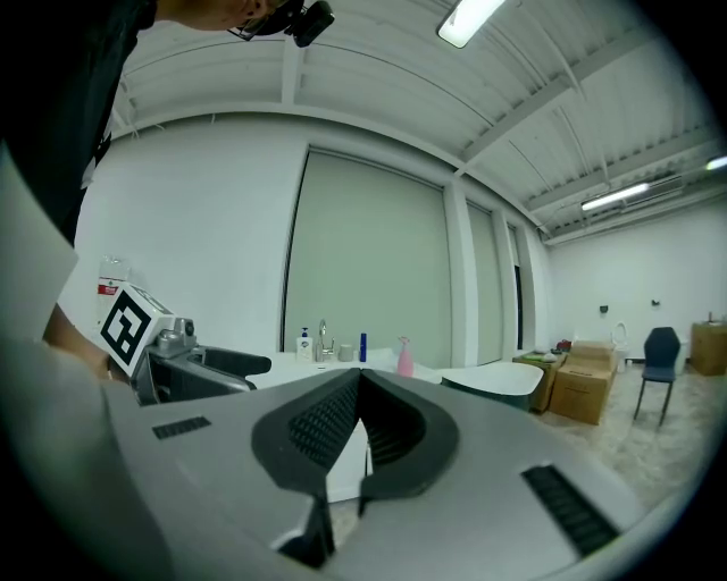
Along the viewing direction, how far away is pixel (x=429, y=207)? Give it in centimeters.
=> About 172.3 centimeters
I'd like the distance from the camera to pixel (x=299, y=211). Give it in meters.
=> About 1.236 meters
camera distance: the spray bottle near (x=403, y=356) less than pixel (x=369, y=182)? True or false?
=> True
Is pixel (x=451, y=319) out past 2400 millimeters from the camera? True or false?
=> False
